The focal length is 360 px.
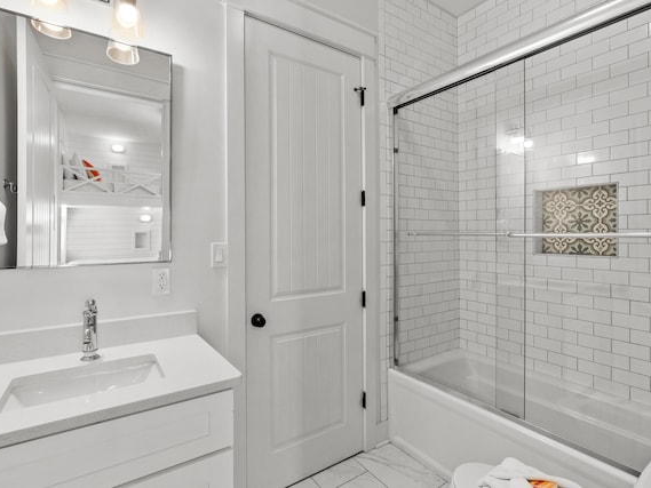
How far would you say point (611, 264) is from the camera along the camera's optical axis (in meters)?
1.84

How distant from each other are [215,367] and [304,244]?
91 centimetres

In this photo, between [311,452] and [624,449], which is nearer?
[624,449]

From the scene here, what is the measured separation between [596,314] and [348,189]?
1464mm

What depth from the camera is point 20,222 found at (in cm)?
123

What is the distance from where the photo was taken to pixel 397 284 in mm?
2334

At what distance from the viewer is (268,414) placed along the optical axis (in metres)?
1.81

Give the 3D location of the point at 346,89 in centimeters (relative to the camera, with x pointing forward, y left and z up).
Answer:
(210, -12, 91)

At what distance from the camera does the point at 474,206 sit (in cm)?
223

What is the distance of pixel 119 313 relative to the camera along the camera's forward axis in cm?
142

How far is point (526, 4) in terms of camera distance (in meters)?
2.42

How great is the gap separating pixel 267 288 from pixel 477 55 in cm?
237

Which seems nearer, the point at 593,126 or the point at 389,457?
the point at 593,126

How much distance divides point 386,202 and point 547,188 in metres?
0.87

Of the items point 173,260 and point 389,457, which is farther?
point 389,457

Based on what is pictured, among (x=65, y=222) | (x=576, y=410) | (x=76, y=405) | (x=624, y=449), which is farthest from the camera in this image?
(x=576, y=410)

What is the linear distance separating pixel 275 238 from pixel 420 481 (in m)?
1.51

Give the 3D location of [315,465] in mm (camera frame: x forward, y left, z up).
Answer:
(1981, 60, -1230)

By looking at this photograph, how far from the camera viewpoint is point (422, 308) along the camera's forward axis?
2.40 metres

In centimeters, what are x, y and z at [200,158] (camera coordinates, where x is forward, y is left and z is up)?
(161, 57, 39)

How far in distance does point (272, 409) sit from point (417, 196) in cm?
154

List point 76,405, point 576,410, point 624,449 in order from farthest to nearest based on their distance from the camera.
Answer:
point 576,410
point 624,449
point 76,405

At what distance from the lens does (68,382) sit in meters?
1.16
